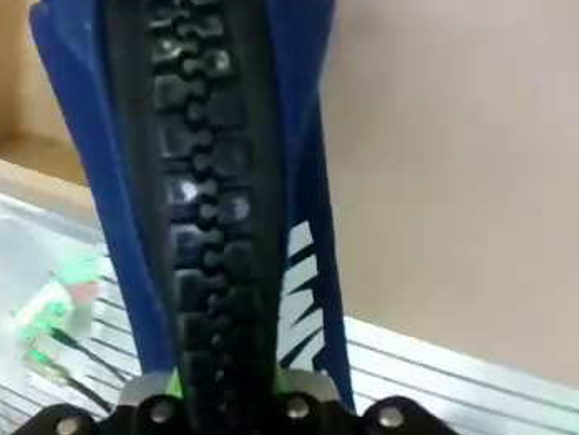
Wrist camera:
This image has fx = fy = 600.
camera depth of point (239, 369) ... 0.098 m.
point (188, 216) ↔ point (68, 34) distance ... 0.049 m.
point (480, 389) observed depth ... 0.613 m.
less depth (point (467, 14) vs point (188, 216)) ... Point (188, 216).
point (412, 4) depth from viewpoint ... 0.365 m.
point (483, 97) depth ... 0.378 m.
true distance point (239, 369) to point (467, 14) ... 0.329 m.
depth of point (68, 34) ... 0.108 m.
